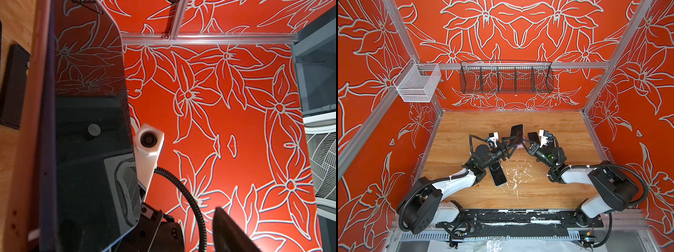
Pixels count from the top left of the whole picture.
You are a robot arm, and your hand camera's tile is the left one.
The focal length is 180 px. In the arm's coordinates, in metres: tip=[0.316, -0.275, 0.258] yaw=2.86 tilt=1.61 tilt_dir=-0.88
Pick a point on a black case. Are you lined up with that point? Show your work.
Black case: at (13, 88)
Where the gripper would land if lowered vertically: (142, 218)
Offset right in the picture ≈ -0.216 m
Offset up in the picture ≈ 0.157 m
Picture right, in the arm's axes = (cos(yaw), sin(yaw)) = (cos(2.86), sin(2.86)) = (-0.961, 0.278)
Picture up, in the arm's axes = (-sin(yaw), cos(yaw)) = (-0.278, -0.961)
Move = offset right × picture right + offset up × picture up = -0.216 × (-0.961, 0.278) + 0.157 × (-0.278, -0.961) = (0.164, -0.211) m
Goal = tip + move = (0.316, -0.275) + (0.164, -0.211) = (0.480, -0.486) m
Length of the move = √(0.164² + (-0.211)²) = 0.267 m
Lined up (within 0.02 m)? 0.267 ≥ 0.02, so no
